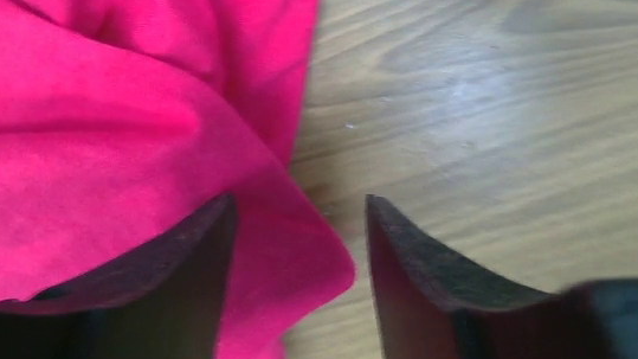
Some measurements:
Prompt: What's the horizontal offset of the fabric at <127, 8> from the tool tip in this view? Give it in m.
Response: left 0.050 m

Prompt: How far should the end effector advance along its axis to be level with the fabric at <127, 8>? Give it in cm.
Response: 3.7 cm

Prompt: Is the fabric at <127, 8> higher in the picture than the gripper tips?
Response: yes

